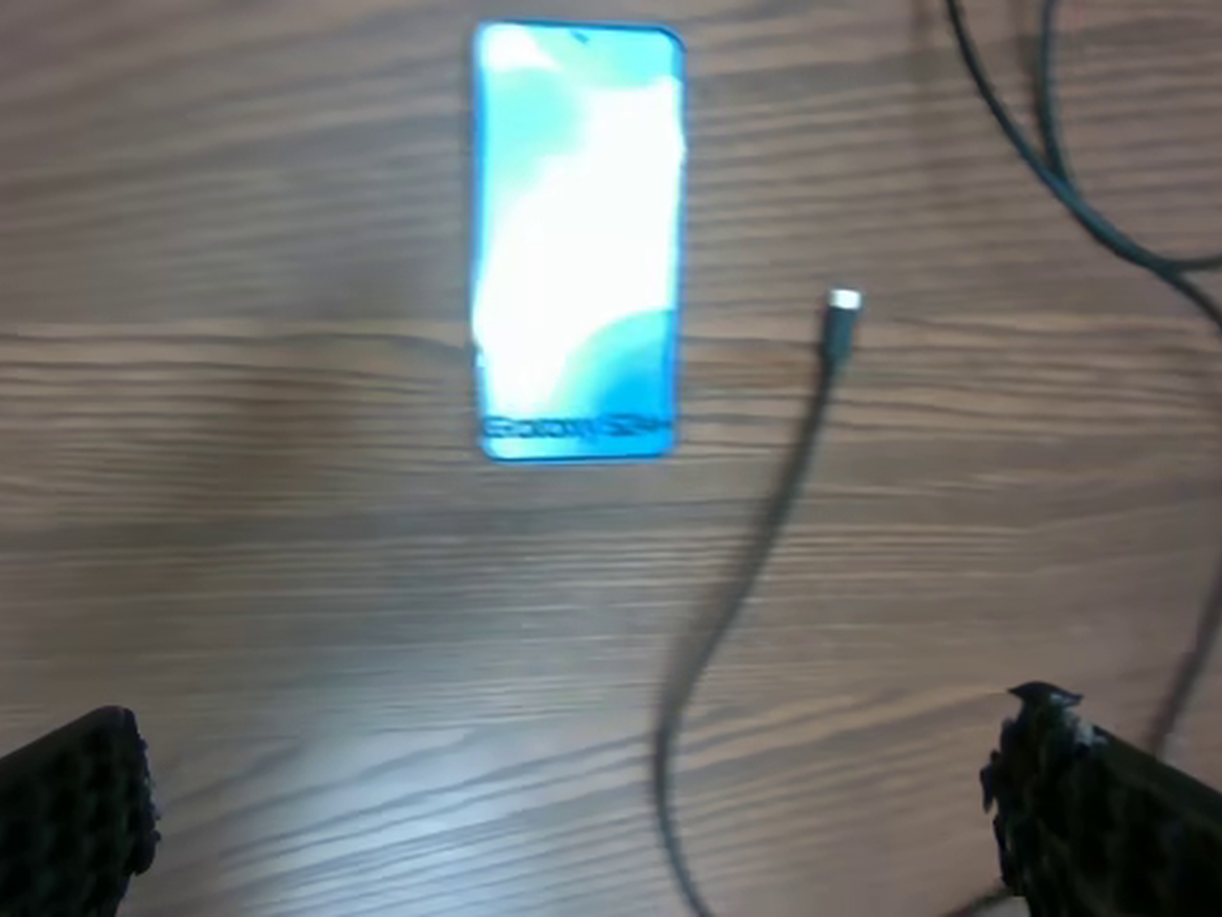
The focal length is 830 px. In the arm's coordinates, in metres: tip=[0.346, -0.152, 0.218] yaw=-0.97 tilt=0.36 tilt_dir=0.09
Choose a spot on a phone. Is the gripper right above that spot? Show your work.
Phone: at (579, 245)
Going straight down, the gripper lands at: (435, 463)
Error right in the image ≈ 0.052 m
Error up in the image ≈ 0.082 m
Image right, in the arm's axes = (cos(yaw), sin(yaw)) = (cos(-0.97), sin(-0.97)) = (0.565, -0.825)
Image up, in the arm's axes = (-sin(yaw), cos(yaw)) = (0.825, 0.565)
Move = error right × image right + error up × image up = 0.052 × (0.565, -0.825) + 0.082 × (0.825, 0.565) = (0.097, 0.003) m
Goal = tip + move = (0.346, -0.152) + (0.097, 0.003) = (0.443, -0.149) m
Length of the move = √(0.097² + 0.003²) = 0.097 m
Lined up (within 0.02 m)? 0.097 ≥ 0.02, so no
